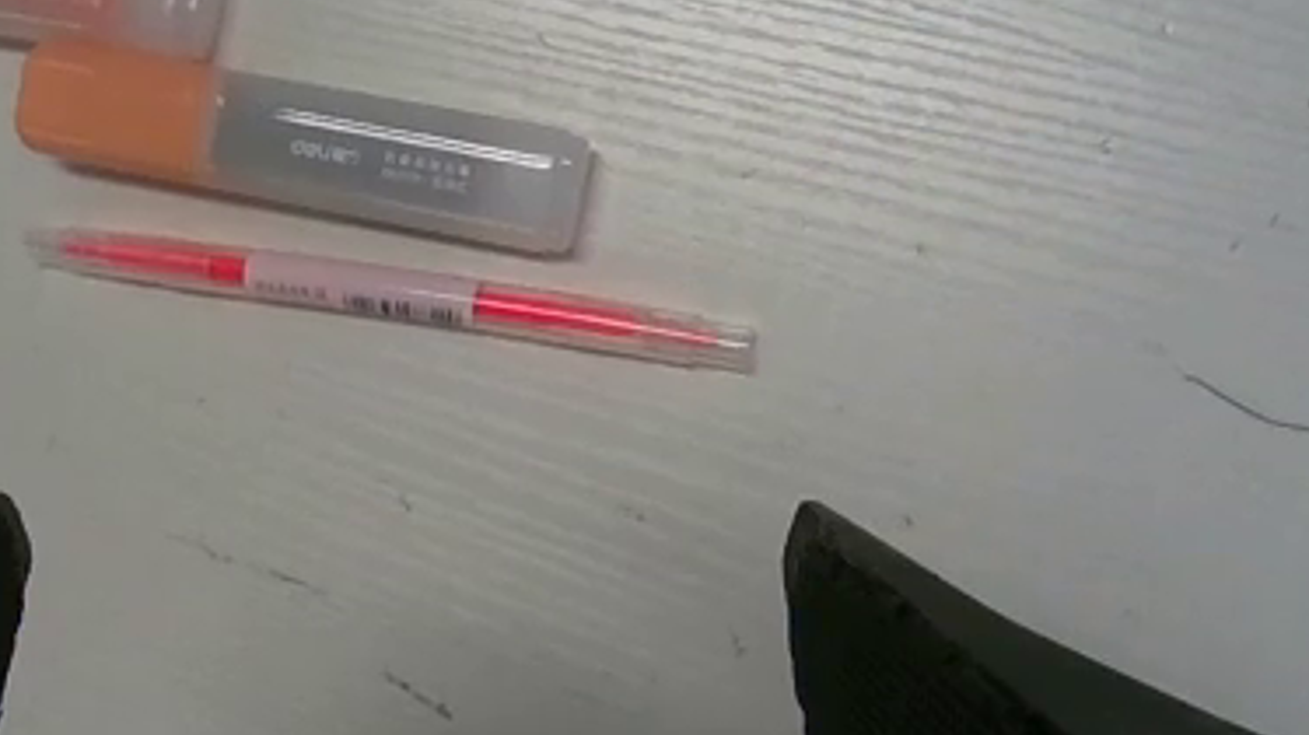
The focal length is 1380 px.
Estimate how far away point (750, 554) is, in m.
0.258
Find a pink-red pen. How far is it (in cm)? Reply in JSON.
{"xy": [229, 271], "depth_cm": 28.0}
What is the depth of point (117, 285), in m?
0.292
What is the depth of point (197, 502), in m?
0.289
